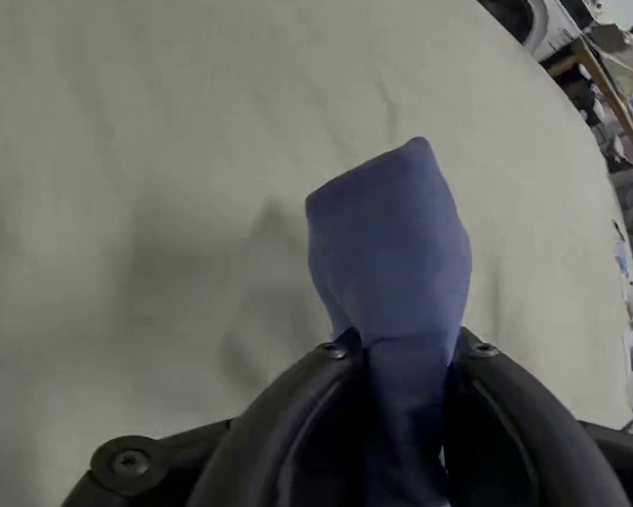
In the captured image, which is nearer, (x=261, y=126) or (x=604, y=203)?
(x=261, y=126)

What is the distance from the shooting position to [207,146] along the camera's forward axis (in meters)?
0.233

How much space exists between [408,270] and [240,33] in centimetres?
27.7

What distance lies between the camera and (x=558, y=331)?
1.405 ft

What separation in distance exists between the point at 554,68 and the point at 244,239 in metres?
1.671

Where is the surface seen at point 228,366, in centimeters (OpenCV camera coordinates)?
(-5.7, 7.2, 21.0)

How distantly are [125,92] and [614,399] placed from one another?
0.910 m

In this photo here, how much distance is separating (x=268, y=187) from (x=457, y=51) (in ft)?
1.589

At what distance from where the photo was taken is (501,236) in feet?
1.327

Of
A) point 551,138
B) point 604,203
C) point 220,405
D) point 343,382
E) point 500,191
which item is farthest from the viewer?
point 604,203

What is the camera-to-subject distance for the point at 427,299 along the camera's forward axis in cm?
9.5

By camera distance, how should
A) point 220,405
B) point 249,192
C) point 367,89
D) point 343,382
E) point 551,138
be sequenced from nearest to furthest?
1. point 343,382
2. point 220,405
3. point 249,192
4. point 367,89
5. point 551,138

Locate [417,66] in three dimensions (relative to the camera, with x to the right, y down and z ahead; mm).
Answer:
(132, -256, 404)

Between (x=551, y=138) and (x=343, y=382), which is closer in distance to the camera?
(x=343, y=382)

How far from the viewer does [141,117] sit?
0.209 m

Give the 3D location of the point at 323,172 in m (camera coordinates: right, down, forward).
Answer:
(0.005, -0.067, 0.282)

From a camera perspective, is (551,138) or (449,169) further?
(551,138)

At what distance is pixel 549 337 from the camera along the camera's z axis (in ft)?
1.347

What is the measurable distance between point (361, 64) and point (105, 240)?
1.021ft

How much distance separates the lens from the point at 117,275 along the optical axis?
18.7 cm

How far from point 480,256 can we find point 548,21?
50.53 inches

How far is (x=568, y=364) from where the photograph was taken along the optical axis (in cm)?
42.2

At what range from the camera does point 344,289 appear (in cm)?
10.8
